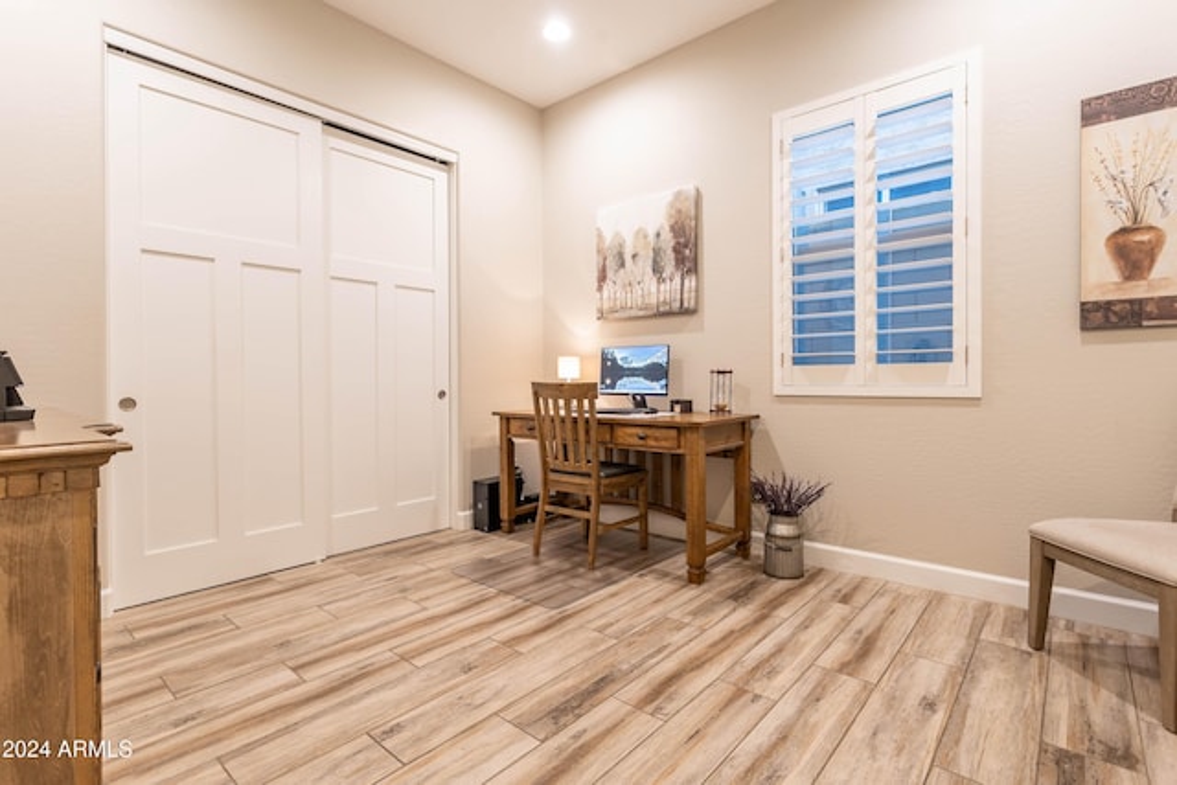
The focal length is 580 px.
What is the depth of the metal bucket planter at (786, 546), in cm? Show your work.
Opposite edges: (783, 515), (783, 579)
Physical span ≈ 30.9 cm
Apparent span = 579 - 515 = 64 px
Depth = focal length × physical span / apparent span = 580 × 30.9 / 64 = 280.0 cm
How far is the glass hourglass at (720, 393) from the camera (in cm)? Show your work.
Opposite edges: (721, 369), (721, 413)
Physical span ≈ 24.6 cm
Apparent span = 413 - 369 = 44 px
Depth = focal length × physical span / apparent span = 580 × 24.6 / 44 = 324.3 cm
